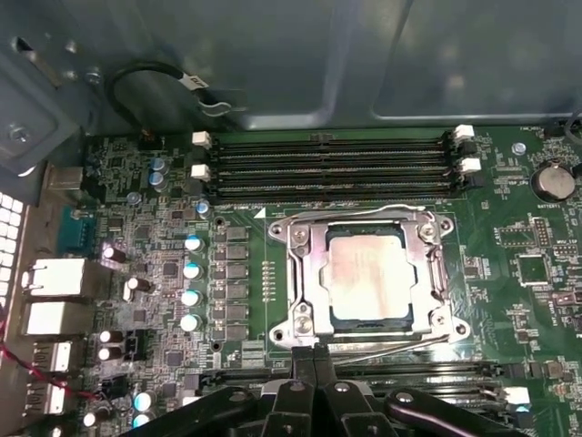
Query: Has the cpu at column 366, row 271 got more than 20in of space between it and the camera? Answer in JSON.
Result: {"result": false}
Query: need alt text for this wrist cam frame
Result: Overhead view of a green motherboard in a metal case, with a processor in its socket and a black gripper at the bottom edge.
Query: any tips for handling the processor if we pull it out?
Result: Ground yourself first, release the retention frame, then lift it straight up by its edges without touching the contacts.
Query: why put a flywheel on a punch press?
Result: It stores energy between strokes and releases it during the punch, so a smaller motor can do the job.
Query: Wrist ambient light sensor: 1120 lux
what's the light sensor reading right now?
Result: 1120 lux
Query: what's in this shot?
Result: The inside of a computer case, showing a green circuit board with a CPU socket, black memory slots, capacitors and ports, with a dark gripper reaching in from below.
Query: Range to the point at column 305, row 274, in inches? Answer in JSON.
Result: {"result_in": 7.4}
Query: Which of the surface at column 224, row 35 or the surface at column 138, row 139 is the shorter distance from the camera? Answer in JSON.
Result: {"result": "surface at column 224, row 35"}
